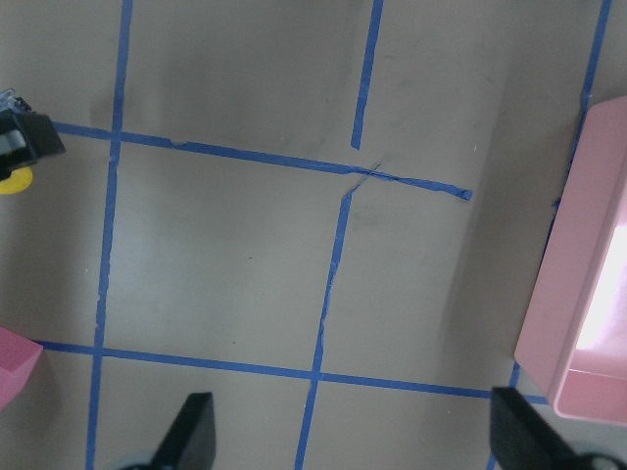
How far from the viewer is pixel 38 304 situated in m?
0.487

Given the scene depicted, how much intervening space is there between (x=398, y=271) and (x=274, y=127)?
205mm

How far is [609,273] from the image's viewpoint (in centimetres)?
52.0

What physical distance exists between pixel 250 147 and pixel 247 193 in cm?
4.8

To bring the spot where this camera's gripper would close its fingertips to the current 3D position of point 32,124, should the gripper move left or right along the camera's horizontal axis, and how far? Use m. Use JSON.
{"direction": "left", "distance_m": 0.194}

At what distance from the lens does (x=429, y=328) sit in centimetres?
51.9

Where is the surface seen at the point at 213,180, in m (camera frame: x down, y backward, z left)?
(-0.058, -0.474, 0.106)

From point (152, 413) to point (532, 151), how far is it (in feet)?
1.681

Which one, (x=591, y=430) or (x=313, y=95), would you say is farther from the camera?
(x=591, y=430)

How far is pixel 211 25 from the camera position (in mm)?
446

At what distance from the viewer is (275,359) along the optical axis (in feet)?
1.688

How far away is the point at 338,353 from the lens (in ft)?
1.699

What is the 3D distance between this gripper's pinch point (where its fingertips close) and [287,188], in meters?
0.340

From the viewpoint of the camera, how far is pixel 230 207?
480mm

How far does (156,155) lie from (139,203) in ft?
0.174

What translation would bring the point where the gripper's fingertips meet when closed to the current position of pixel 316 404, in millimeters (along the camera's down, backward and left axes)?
(138, -368, 10)

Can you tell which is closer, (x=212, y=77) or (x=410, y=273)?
(x=212, y=77)

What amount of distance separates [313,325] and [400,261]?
0.392ft

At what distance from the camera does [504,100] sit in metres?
0.476

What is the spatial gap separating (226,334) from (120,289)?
12.3cm

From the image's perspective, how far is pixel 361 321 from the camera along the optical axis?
512 mm

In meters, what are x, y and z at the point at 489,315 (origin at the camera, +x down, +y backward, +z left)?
(0.091, -0.521, -0.200)

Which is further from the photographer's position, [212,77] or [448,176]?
[448,176]

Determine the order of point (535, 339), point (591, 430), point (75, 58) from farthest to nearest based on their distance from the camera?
point (591, 430) > point (535, 339) > point (75, 58)

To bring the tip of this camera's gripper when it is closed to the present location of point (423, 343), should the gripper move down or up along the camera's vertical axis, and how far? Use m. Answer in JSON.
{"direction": "down", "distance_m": 0.065}

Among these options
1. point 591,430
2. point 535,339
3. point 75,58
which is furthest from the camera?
point 591,430

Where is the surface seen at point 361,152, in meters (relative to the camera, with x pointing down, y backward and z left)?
(-0.089, -0.478, -0.050)
